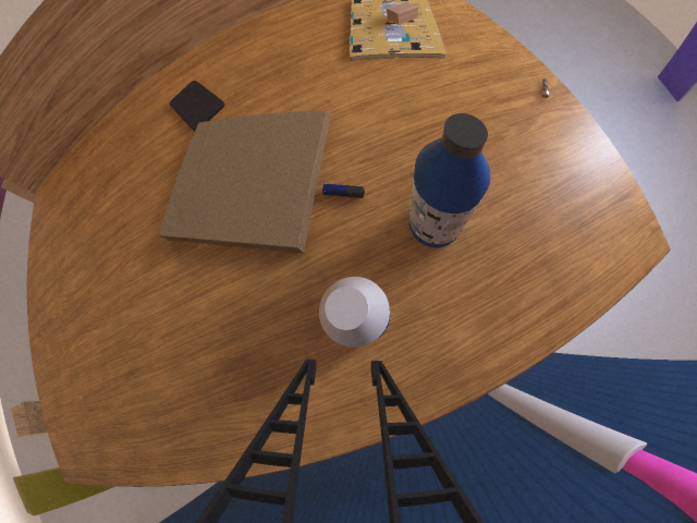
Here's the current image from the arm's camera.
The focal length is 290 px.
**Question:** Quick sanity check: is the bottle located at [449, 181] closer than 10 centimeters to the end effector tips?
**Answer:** nope

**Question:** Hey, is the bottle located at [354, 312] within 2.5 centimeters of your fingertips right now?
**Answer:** nope

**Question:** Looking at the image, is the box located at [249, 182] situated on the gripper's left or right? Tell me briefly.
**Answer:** Left, I think.

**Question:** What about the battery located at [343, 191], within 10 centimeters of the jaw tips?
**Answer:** nope

